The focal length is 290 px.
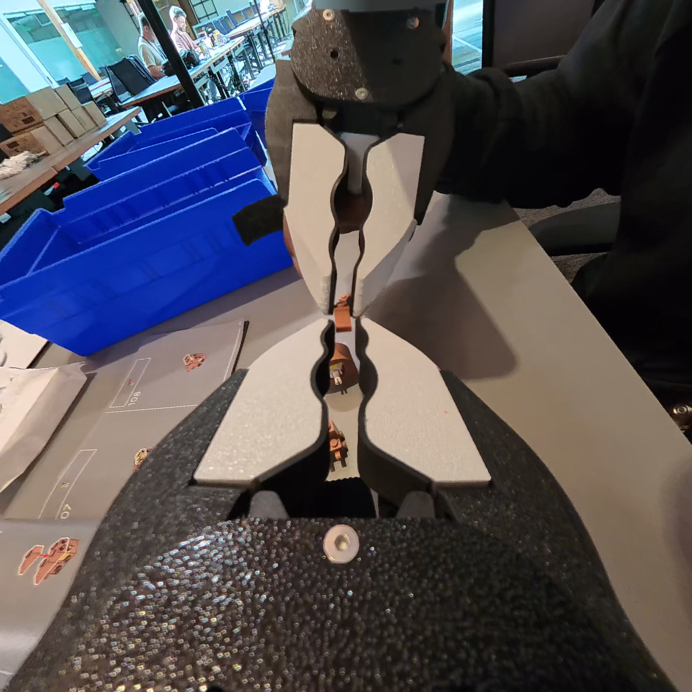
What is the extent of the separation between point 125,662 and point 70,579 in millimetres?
183

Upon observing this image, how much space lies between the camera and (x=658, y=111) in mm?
187

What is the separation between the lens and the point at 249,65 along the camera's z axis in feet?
15.114

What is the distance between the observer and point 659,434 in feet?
0.528

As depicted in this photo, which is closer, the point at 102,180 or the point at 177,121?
the point at 102,180

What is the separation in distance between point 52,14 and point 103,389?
7.417 m

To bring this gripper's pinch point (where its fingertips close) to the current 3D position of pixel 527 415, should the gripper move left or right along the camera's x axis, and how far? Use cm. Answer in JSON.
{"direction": "right", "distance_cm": 11.5}

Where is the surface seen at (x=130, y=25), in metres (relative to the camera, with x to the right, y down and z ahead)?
(-3.385, -5.036, 4.556)

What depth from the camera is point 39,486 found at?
23.9 centimetres

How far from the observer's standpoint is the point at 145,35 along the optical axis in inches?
130.51

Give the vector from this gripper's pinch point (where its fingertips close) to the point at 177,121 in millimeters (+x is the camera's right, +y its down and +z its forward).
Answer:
(-391, -510, 531)

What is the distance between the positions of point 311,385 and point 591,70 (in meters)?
0.358

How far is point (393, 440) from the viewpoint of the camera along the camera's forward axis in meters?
0.071

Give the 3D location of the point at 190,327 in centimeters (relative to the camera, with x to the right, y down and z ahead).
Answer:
(-17.2, -2.1, 32.1)

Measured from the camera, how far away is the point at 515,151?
10.63 inches

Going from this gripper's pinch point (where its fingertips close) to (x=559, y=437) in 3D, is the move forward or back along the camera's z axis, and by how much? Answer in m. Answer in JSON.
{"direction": "forward", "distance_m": 0.029}

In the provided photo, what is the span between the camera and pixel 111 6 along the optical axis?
14.837 feet

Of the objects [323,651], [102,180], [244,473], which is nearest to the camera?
[323,651]

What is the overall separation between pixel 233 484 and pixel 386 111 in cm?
17.1

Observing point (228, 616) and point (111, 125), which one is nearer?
point (228, 616)

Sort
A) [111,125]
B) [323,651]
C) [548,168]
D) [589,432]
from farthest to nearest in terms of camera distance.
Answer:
[111,125] > [548,168] > [589,432] > [323,651]

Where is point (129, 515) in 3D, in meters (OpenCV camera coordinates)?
(-0.042, 0.033, 0.056)

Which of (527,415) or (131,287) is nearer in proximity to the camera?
(527,415)

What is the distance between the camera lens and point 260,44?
4.661m

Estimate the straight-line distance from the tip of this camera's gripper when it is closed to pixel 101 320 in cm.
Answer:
30.6

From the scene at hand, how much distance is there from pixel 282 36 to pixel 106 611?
6.593 m

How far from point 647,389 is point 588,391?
30mm
